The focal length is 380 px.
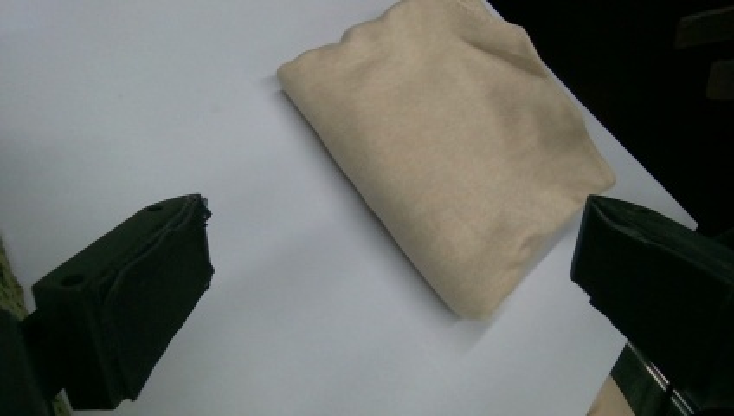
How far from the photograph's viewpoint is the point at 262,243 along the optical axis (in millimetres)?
254

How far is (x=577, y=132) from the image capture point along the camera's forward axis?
1.065ft

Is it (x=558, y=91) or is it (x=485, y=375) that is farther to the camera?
(x=558, y=91)

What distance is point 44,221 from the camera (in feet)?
0.699

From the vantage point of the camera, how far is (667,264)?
0.068 m

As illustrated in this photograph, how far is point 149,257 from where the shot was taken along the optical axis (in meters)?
0.069

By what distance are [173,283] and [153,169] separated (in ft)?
0.671

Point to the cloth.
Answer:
[450, 146]

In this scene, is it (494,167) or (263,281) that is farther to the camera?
(494,167)

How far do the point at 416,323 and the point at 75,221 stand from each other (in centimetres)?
22.6

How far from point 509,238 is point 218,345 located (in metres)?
0.197

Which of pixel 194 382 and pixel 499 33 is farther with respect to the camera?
pixel 499 33

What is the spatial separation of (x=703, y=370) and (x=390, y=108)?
0.810 feet

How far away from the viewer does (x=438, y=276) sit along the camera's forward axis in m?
0.259

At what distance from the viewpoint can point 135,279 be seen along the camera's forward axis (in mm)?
66

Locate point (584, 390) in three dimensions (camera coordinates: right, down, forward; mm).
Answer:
(173, 146, 298)

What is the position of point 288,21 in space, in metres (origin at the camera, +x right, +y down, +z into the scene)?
(-0.075, -0.178, 0.357)

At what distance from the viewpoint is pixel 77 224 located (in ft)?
0.716
